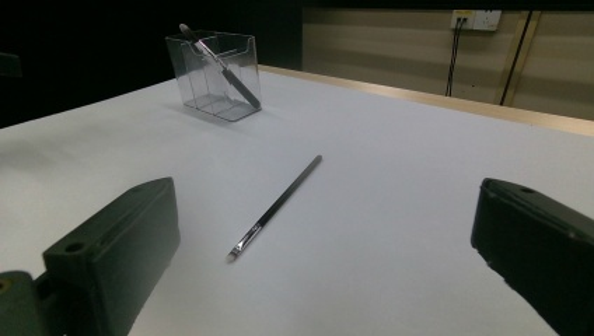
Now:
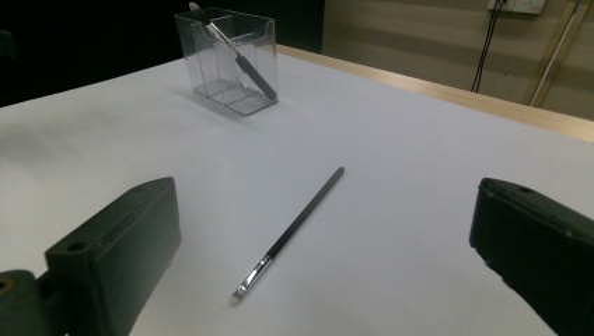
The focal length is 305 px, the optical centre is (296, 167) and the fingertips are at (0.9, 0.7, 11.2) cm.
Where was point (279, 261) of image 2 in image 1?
[268, 229]
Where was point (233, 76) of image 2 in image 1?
[221, 91]
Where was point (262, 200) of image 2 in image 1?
[250, 186]
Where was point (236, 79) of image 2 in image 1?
[223, 93]
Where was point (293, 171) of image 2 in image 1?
[277, 162]
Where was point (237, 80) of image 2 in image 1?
[224, 94]
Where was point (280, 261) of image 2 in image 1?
[268, 229]
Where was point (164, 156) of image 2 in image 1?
[159, 158]
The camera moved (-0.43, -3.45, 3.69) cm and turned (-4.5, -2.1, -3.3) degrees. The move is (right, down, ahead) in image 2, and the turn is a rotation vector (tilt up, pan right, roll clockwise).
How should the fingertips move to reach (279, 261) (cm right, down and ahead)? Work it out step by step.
Same point in image 1: (268, 229)
Lens distortion: small
Corrected for the turn = (268, 229) rotated by (4.5, 2.1, 3.3) degrees = (277, 203)
Shift in y = 203 - 261 = -58 px
Pixels from centre = 203 - 167 = 36 px
Depth = (focal length × move down - pixels from centre × move ahead) / shift = (305 × (-3.45) - 36 × 3.69) / (-58) = (-1052.25 - 132.84) / (-58) = -1185.09 / (-58) = 20.4 cm
Right of the camera = (x - centre x) × depth / focal length = (279 - 296) × 20.4 / 305 = -1.1 cm
Down from the camera = (y - centre y) × depth / focal length = (261 - 167) × 20.4 / 305 = 6.3 cm
From the fingertips = (right, down, depth) - fingertips = (-1.1, 6.3, 20.4) - (0.9, 0.7, 11.2) = (-2.0, 5.6, 9.2) cm
Between the fingers? no
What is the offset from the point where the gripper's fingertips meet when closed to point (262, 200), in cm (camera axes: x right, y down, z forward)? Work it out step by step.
Same point in image 1: (250, 186)
Lens distortion: small
Corrected for the turn = (250, 186) rotated by (4.5, 2.1, 3.3) degrees = (261, 160)
Shift in y = 160 - 200 = -40 px
Pixels from centre = 160 - 167 = -7 px
Depth = (focal length × move down - pixels from centre × move ahead) / shift = (305 × (-3.45) - (-7) × 3.69) / (-40) = (-1052.25 - (-25.83)) / (-40) = -1026.42 / (-40) = 25.7 cm
Right of the camera = (x - centre x) × depth / focal length = (262 - 296) × 25.7 / 305 = -2.9 cm
Down from the camera = (y - centre y) × depth / focal length = (200 - 167) × 25.7 / 305 = 2.8 cm
From the fingertips = (right, down, depth) - fingertips = (-2.9, 2.8, 25.7) - (0.9, 0.7, 11.2) = (-3.8, 2.1, 14.5) cm
Between the fingers? no
